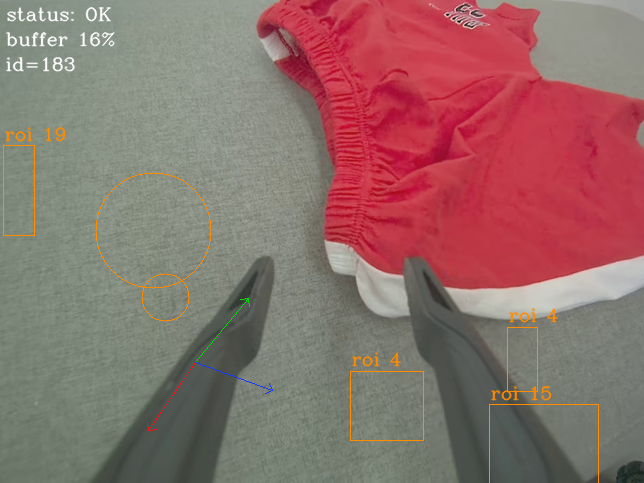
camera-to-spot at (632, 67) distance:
32 cm
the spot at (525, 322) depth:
16 cm
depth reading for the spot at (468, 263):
16 cm
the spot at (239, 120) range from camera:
19 cm
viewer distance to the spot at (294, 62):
21 cm
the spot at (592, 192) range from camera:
20 cm
